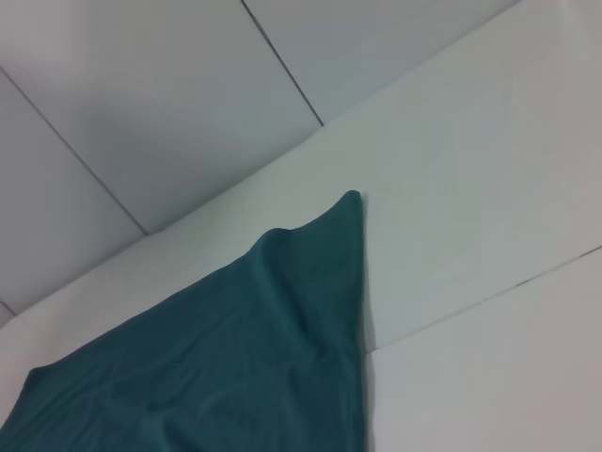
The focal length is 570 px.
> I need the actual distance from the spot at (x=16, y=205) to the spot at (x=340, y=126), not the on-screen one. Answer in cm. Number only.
61.1
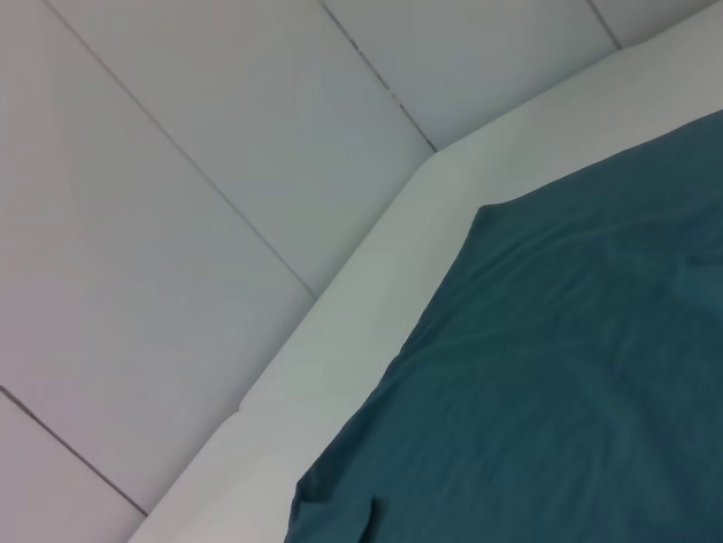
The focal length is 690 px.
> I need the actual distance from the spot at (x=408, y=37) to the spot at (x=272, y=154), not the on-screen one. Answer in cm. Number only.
29.2
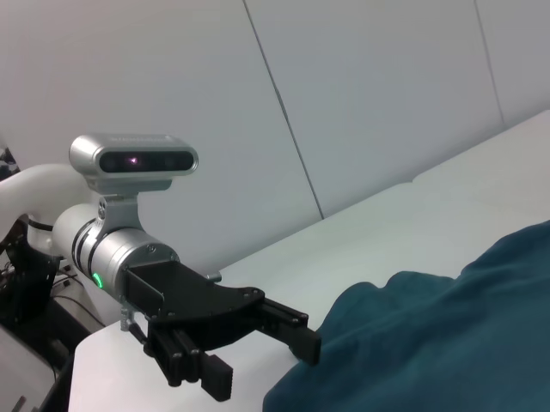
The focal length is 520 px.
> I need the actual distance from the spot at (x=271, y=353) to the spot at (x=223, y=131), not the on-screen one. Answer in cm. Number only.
38.7
